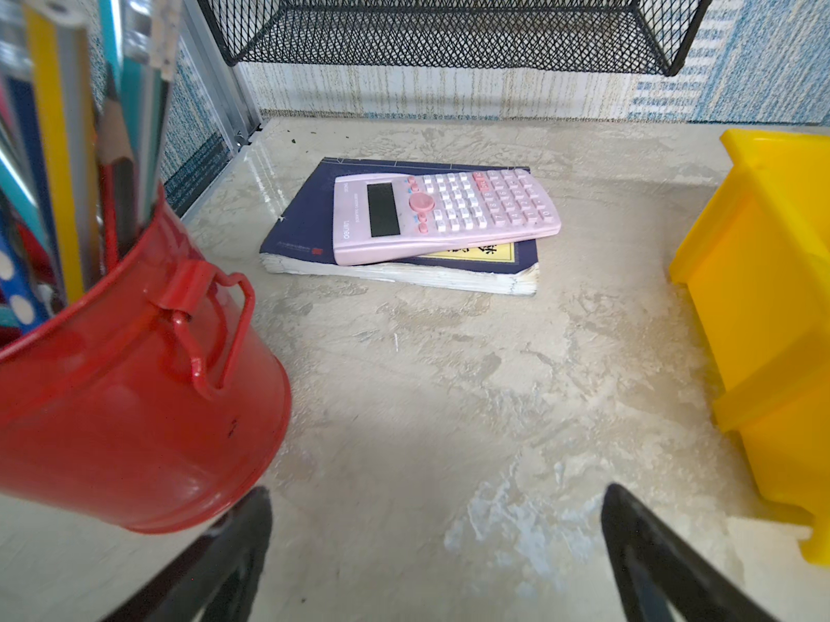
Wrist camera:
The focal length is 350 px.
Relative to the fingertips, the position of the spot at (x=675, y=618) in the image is lower.
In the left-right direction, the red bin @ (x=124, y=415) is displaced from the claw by 3.5 inches to the left.
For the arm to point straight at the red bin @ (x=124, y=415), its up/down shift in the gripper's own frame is 0.6 inches up.
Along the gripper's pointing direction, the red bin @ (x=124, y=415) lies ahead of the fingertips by 0.6 inches.
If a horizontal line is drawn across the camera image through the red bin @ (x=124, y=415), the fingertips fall below it.
